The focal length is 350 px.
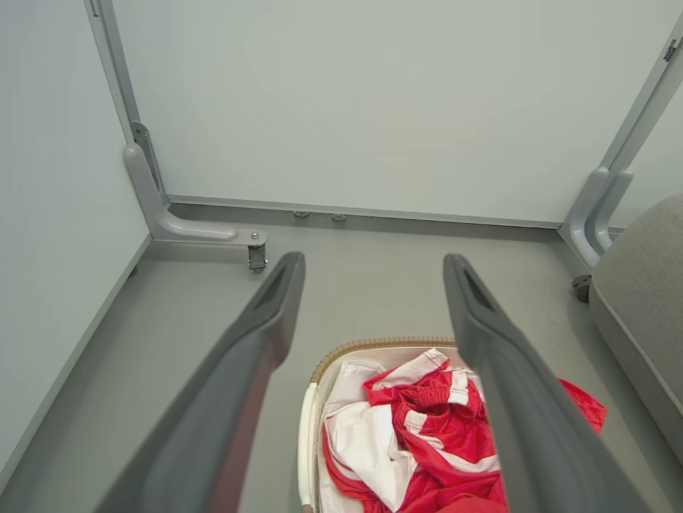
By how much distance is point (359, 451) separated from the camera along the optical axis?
38.5 cm

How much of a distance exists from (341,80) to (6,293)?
55.3 cm

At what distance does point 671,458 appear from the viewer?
49.8 cm

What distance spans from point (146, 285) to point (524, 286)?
79.0 centimetres

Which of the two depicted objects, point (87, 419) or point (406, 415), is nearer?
point (406, 415)

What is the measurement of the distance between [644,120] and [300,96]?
710 millimetres

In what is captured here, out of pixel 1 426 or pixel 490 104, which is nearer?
pixel 1 426

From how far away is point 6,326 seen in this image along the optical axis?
0.371 metres

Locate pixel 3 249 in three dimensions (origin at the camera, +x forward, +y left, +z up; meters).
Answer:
(0.363, 0.347, 0.007)

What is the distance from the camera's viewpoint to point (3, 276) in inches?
14.33

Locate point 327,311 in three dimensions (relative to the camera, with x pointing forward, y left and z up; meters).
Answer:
(0.670, 0.024, -0.105)

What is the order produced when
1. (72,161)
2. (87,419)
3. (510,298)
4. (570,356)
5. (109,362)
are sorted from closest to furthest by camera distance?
1. (72,161)
2. (87,419)
3. (109,362)
4. (570,356)
5. (510,298)

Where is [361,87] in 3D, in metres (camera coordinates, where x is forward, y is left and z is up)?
(0.618, -0.038, 0.307)

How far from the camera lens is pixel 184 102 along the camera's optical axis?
635 mm

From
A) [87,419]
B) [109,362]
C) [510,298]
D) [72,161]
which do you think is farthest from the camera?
[510,298]

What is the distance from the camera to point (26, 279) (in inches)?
15.54

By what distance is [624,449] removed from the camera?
0.504m

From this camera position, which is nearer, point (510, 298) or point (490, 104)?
point (490, 104)

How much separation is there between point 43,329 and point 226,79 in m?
0.465

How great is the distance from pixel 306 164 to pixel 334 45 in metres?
0.229

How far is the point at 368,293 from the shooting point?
709 mm

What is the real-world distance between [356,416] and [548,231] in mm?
782

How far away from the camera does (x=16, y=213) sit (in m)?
0.373
